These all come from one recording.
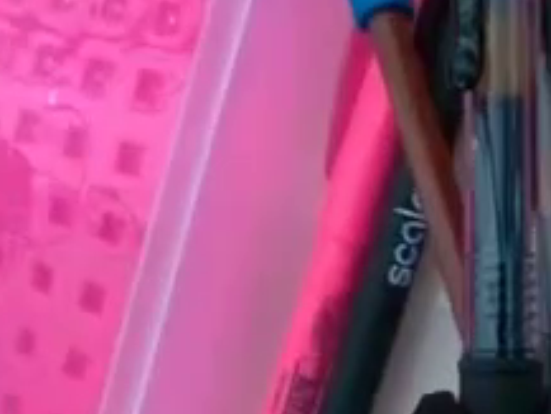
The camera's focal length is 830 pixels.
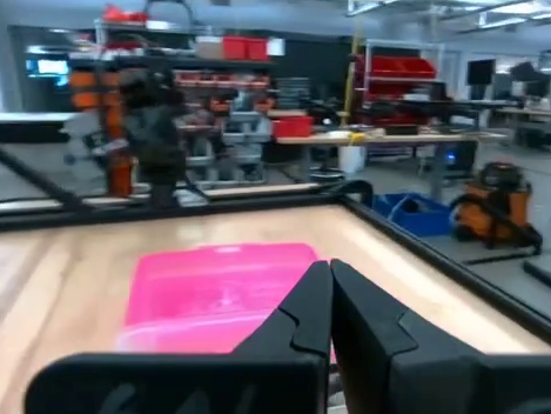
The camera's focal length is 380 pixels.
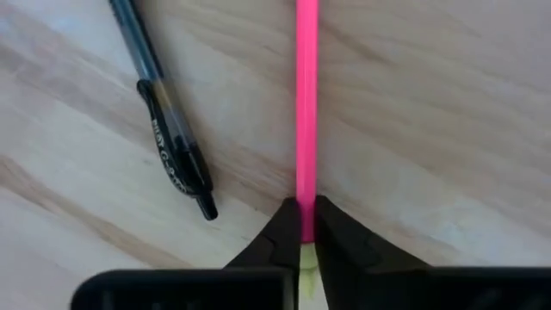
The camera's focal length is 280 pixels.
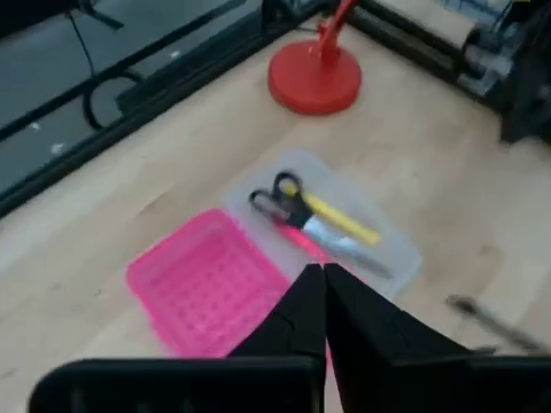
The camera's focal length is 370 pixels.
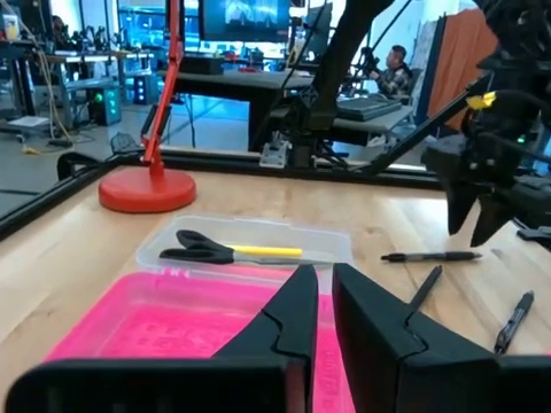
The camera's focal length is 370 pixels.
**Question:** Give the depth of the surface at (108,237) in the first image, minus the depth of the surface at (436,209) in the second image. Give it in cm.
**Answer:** -248.4

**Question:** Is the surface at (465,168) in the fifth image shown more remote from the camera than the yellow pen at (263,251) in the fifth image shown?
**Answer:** no

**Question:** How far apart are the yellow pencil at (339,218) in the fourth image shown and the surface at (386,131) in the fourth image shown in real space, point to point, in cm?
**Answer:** 18.3

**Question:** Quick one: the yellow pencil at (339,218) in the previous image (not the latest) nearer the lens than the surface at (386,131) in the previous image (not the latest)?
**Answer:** yes

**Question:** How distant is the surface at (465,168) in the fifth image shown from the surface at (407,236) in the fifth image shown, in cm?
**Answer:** 18.0

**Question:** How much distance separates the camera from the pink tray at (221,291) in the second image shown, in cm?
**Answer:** 45.6

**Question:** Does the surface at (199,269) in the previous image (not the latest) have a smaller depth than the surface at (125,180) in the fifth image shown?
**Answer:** yes

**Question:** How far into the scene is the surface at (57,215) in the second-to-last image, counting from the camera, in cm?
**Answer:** 47.8

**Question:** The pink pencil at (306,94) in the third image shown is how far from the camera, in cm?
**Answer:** 8.1

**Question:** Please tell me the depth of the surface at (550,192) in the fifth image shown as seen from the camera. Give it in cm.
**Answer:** 36.6

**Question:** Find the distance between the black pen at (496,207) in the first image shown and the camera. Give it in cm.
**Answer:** 9.3

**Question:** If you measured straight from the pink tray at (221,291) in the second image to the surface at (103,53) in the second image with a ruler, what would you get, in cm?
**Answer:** 215.8

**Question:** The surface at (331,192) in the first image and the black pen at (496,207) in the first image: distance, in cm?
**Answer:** 6.0

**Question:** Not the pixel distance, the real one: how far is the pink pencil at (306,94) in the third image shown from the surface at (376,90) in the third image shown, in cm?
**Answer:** 2.0

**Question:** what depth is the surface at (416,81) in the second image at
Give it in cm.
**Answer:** 370.8

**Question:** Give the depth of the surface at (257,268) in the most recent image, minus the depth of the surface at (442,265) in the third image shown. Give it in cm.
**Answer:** 32.2

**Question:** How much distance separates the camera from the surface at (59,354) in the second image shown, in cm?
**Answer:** 36.2

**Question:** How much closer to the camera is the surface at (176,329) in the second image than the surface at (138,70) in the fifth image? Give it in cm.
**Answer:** 486.3

